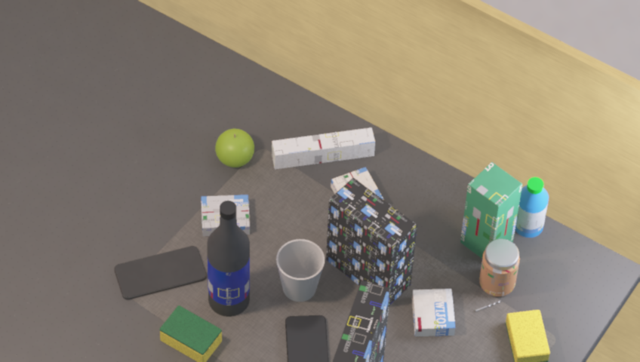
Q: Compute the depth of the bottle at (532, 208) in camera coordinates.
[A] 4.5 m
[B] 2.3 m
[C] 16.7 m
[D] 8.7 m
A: [A] 4.5 m
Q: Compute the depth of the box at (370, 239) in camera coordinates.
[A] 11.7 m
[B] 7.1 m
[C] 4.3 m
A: [C] 4.3 m
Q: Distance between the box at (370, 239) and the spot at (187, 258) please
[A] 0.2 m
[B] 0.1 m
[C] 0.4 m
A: [C] 0.4 m
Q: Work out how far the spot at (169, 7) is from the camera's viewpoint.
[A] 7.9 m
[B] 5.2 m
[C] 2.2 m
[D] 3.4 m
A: [B] 5.2 m
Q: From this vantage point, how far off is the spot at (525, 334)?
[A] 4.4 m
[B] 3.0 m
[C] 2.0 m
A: [A] 4.4 m
